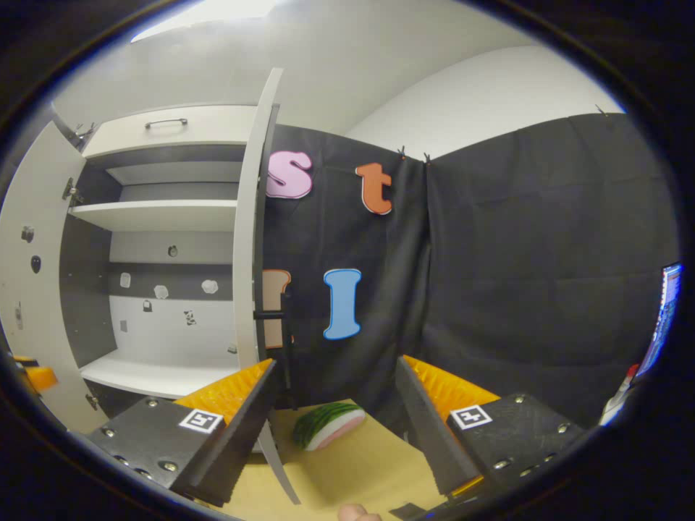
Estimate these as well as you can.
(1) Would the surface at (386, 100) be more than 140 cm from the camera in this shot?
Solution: yep
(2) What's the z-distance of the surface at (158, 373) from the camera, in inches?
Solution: 17.1 in
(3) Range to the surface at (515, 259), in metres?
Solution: 0.698 m
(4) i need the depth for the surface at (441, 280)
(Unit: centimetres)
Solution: 94.8 cm
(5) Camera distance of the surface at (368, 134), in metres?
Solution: 2.085 m
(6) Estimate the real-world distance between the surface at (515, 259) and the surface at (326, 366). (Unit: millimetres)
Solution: 845 mm
